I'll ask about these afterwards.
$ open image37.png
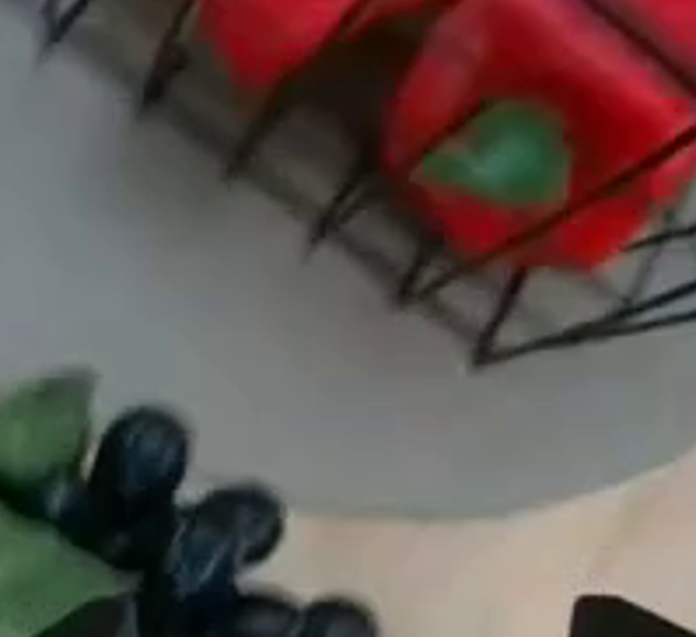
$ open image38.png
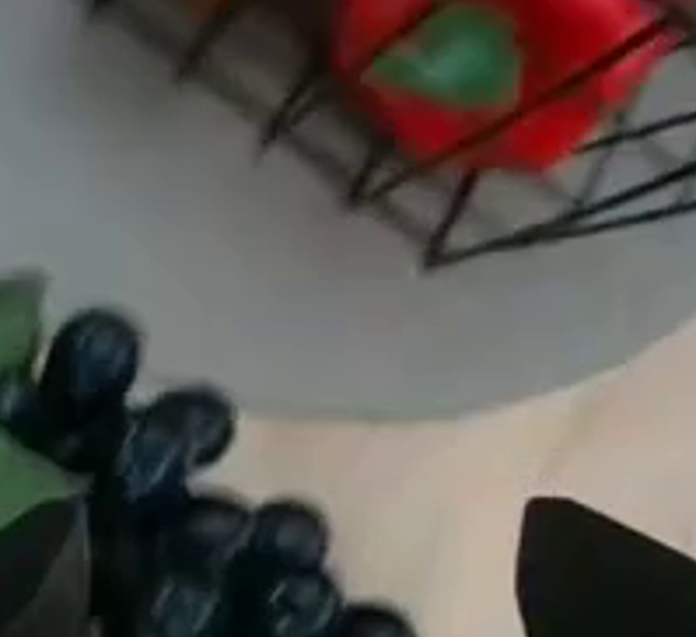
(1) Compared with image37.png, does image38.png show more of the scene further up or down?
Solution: down
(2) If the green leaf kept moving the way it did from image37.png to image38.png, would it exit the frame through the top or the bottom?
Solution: the top
